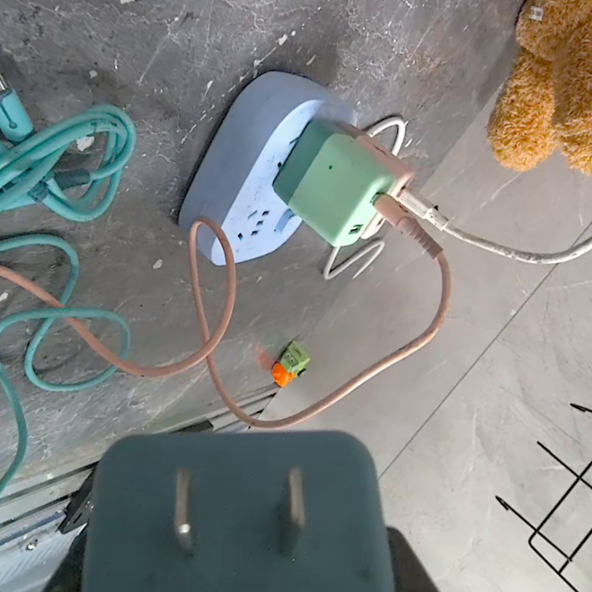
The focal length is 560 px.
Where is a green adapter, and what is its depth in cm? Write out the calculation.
Location: (338, 170)
Endpoints: (305, 223), (368, 137)
Apparent span = sqrt((368 - 305)^2 + (223 - 137)^2) = 107 px
Real span: about 4.8 cm
Distance from the camera = focal length * real span / apparent span = 560 * 4.8 / 107 = 25.1 cm
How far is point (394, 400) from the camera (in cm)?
75.6
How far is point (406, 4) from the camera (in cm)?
34.9
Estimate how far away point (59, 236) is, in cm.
23.4
